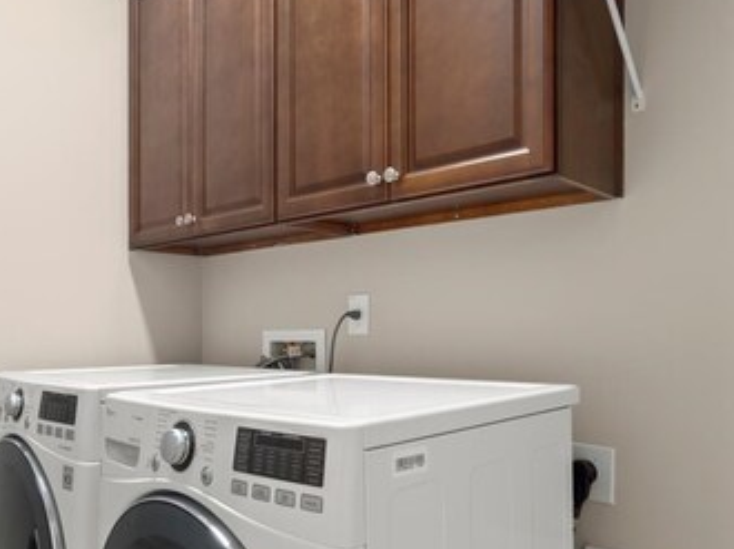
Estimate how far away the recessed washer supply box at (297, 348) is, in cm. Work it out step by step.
Endpoints: (260, 350), (327, 353)
Actual size ≈ 22.3 cm
Size in pixels = √((327 - 260)² + (353 - 350)²) = 67 px
Focal length ≈ 640 px
Distance from the camera = focal length · actual size / size in pixels = 640 · 22.3 / 67 = 213.0 cm
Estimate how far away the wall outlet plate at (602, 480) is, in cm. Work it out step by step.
Endpoints: (595, 444), (595, 502)
Actual size ≈ 13.2 cm
Size in pixels = 502 - 444 = 58 px
Distance from the camera = focal length · actual size / size in pixels = 640 · 13.2 / 58 = 145.7 cm
